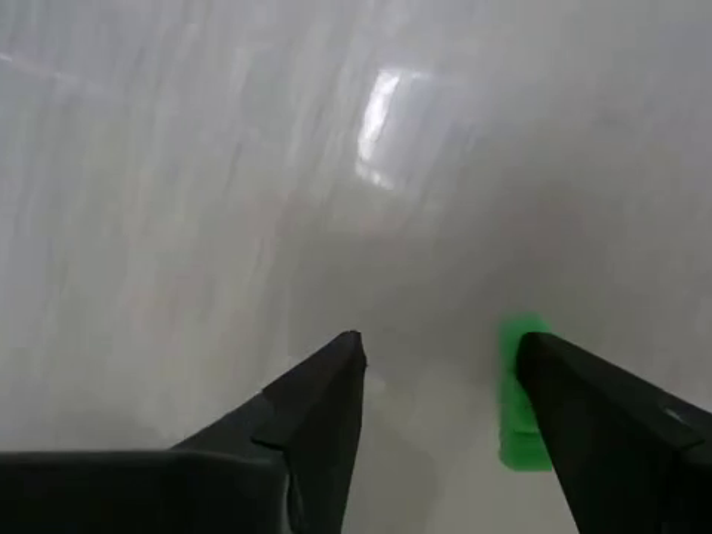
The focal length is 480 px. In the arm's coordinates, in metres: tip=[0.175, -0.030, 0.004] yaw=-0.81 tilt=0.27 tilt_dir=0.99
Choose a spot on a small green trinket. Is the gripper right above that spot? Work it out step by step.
Small green trinket: at (522, 399)
Where the gripper would land: (446, 353)
Error right in the picture ≈ 0.016 m
Error up in the picture ≈ -0.009 m
Picture right, in the arm's axes = (cos(yaw), sin(yaw)) = (cos(-0.81), sin(-0.81)) = (0.689, -0.724)
Picture up, in the arm's axes = (-sin(yaw), cos(yaw)) = (0.724, 0.689)
Move = error right * picture right + error up * picture up = 0.016 * (0.689, -0.724) + (-0.009) * (0.724, 0.689) = (0.005, -0.018) m
Target = tip + move = (0.175, -0.030) + (0.005, -0.018) = (0.180, -0.048) m
Distance to move = sqrt(0.005^2 + (-0.018)^2) = 0.019 m
Lined up (within 0.02 m)? 0.019 < 0.02, so yes
